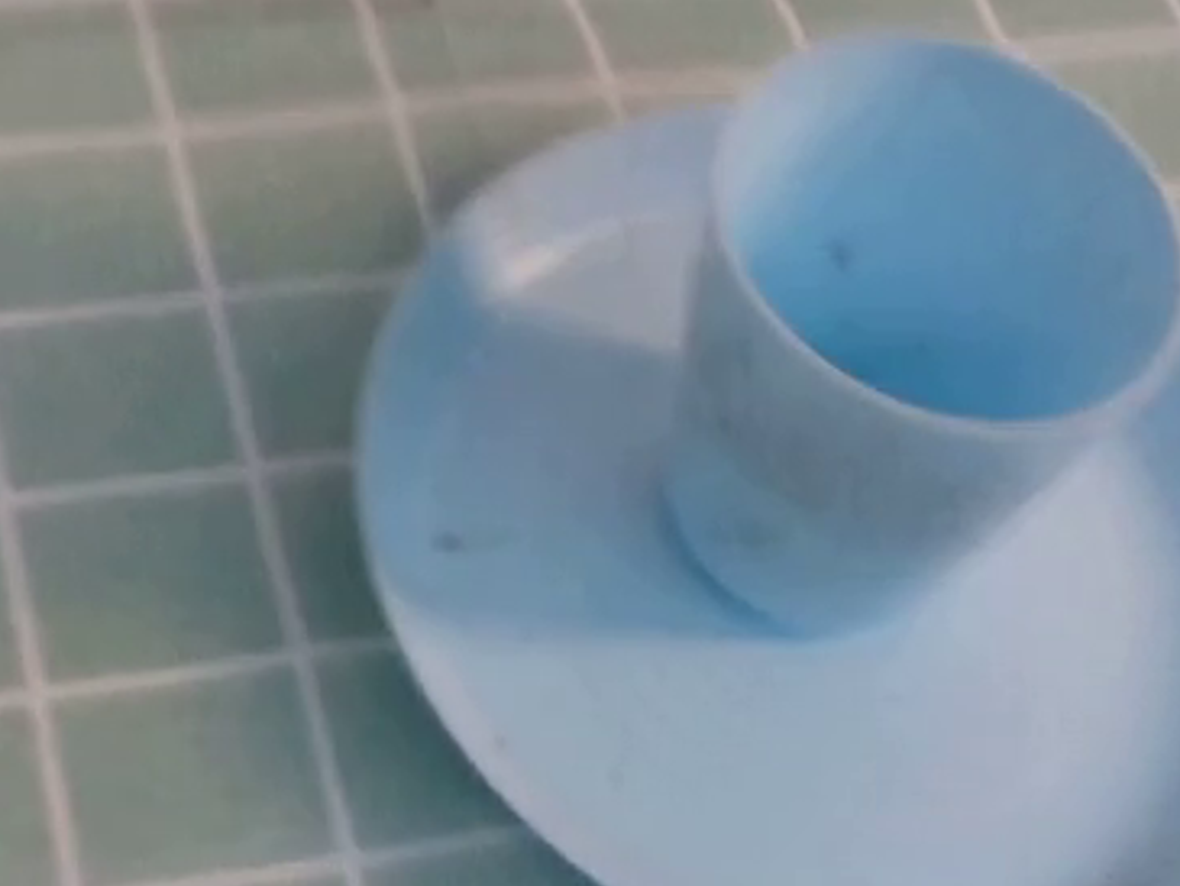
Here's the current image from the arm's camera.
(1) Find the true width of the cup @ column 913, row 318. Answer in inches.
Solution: 3.8 in, roughly.
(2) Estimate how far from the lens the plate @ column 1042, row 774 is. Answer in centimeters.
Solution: Looks like 35.9 cm.
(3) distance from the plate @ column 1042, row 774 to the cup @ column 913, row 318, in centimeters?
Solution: Estimated: 8.7 cm.
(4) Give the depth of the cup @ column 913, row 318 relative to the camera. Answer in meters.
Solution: Roughly 0.363 m from the viewpoint.
